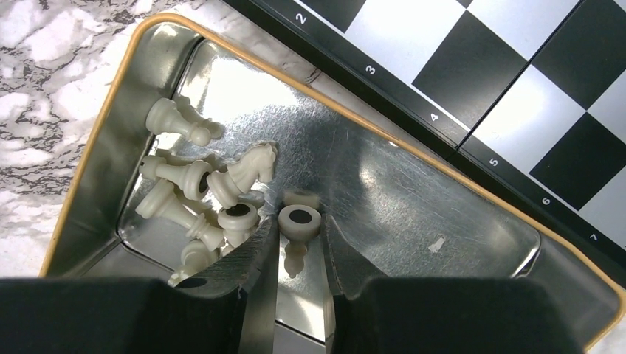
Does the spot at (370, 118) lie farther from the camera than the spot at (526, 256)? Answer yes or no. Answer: no
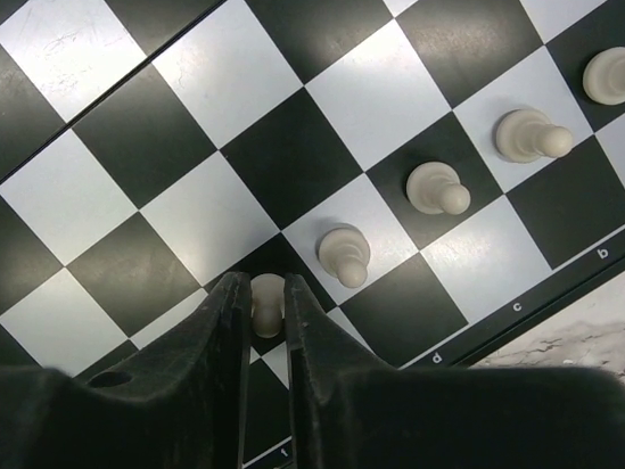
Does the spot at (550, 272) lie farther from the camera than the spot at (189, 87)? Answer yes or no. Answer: yes
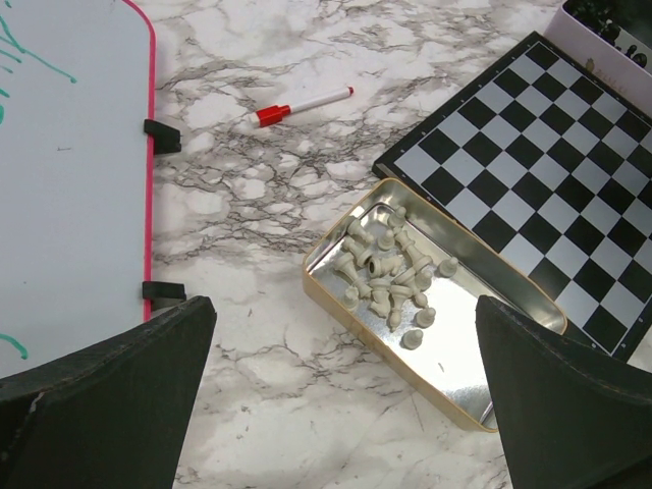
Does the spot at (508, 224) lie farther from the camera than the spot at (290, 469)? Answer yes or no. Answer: yes
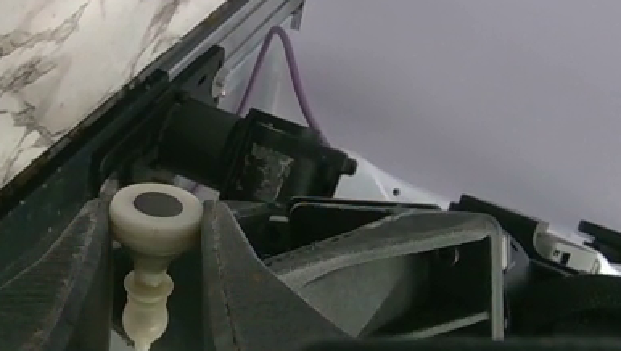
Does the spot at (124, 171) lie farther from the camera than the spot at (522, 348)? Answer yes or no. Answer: yes
